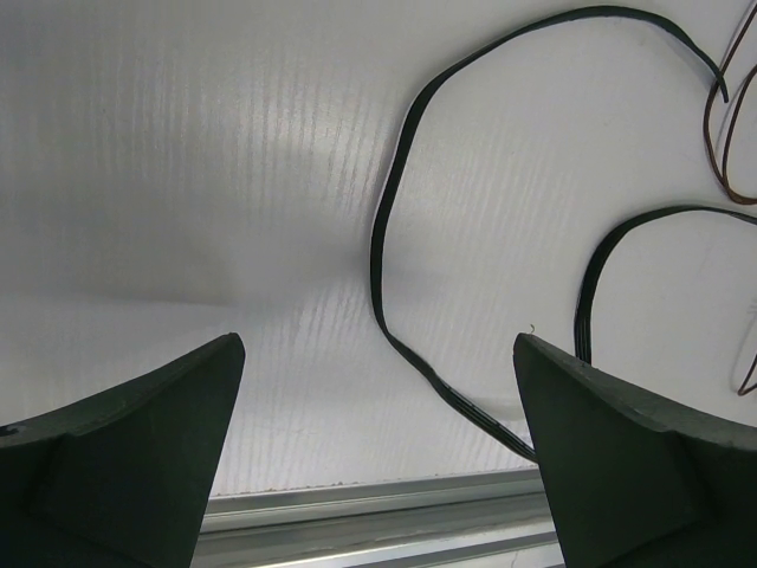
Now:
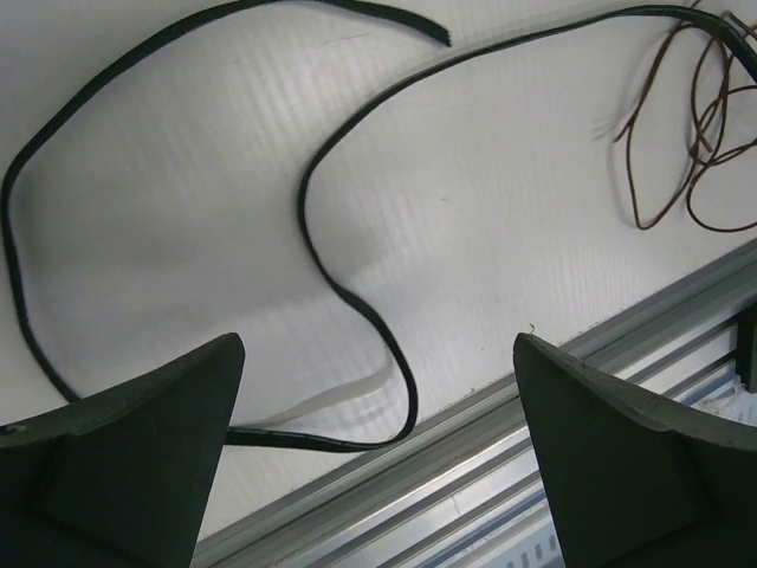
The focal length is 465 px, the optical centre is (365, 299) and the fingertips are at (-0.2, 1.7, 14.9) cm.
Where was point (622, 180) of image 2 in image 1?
[747, 352]
